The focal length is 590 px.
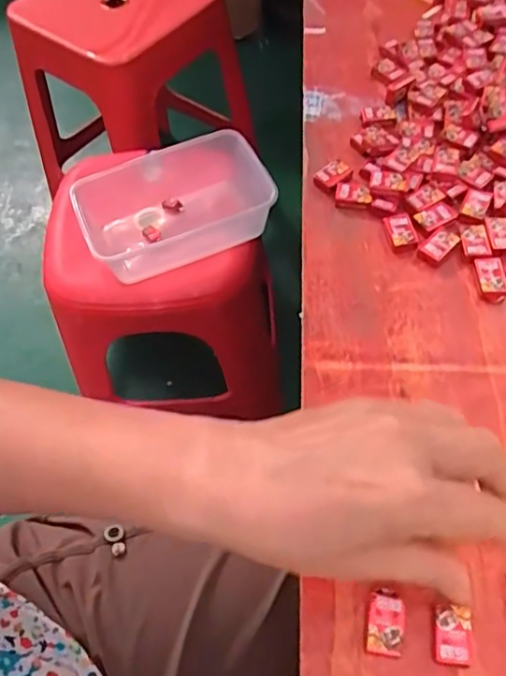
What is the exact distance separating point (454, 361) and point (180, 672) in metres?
0.247

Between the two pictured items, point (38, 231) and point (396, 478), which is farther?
point (38, 231)

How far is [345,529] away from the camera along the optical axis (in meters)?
0.220

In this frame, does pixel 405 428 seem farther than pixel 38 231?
No

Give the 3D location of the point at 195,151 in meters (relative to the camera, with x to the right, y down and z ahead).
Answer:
(-0.078, -0.250, 0.790)

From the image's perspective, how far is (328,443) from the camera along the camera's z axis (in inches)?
9.10

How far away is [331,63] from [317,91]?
36 millimetres

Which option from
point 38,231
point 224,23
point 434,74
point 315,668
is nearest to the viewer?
point 315,668

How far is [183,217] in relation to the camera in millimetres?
840

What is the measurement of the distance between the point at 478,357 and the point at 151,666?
0.864 ft

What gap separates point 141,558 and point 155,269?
0.453 meters

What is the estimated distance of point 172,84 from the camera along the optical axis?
104.4cm

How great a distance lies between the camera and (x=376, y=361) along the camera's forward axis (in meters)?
0.350

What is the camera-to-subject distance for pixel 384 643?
0.270 m

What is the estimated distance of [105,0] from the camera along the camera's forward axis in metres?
0.946

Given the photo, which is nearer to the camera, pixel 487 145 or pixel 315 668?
pixel 315 668

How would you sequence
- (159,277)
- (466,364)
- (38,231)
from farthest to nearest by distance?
(38,231) → (159,277) → (466,364)

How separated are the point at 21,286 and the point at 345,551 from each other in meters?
1.118

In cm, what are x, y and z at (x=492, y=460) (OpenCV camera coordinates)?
(9.8, 5.0, 24.2)

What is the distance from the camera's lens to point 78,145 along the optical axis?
127.8cm

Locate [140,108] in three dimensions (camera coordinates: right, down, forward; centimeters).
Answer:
(-21.2, -43.5, 111.6)

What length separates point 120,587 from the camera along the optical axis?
37.1cm

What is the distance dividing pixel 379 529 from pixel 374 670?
97 millimetres
